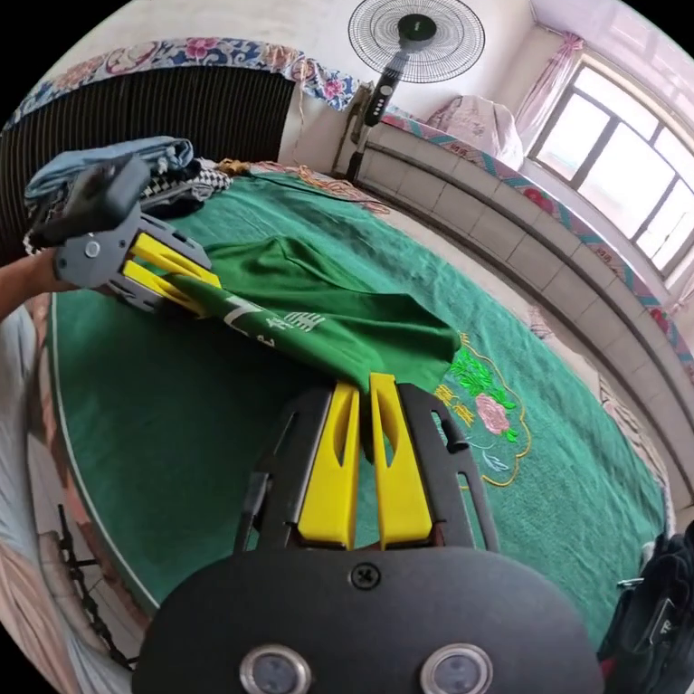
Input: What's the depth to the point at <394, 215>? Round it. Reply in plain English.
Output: The camera is separated from the point at <394, 215> by 43in.
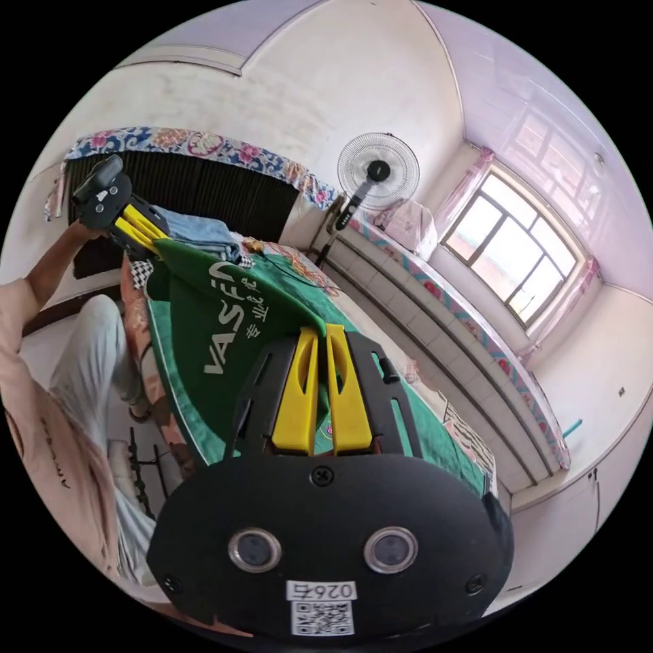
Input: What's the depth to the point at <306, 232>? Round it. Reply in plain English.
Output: The camera is separated from the point at <306, 232> by 79in.
